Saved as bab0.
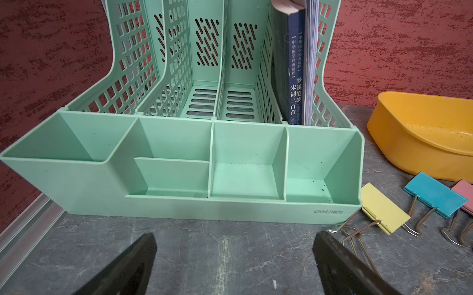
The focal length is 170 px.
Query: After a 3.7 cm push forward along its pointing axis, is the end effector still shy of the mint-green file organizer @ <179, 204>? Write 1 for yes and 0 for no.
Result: 1
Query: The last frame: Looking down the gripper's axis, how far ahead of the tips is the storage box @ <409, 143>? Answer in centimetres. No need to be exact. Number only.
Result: 16
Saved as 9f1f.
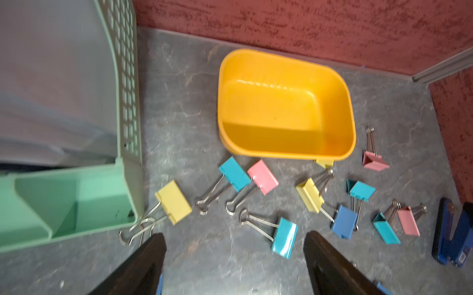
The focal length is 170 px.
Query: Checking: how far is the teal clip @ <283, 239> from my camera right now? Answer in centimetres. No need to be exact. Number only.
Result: 27
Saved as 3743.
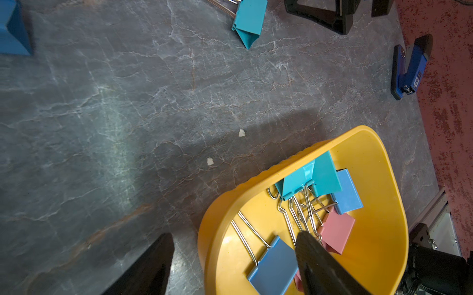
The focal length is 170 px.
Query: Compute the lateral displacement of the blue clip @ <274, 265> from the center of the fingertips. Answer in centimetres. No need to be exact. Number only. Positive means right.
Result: 4
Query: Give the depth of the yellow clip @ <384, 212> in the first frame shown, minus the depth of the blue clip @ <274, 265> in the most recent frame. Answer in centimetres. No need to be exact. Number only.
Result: 3
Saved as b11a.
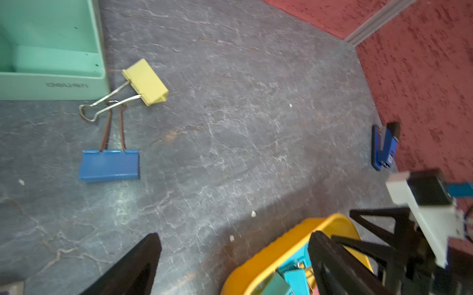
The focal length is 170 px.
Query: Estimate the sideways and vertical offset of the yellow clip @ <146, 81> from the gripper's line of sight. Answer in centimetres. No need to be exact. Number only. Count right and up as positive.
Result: [-12, 6]
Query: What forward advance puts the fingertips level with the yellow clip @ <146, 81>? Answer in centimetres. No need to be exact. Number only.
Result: 17
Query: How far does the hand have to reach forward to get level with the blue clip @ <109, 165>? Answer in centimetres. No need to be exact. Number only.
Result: 9
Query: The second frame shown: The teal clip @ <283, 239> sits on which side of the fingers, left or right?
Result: right
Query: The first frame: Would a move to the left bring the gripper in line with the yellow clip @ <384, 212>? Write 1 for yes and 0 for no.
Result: 0
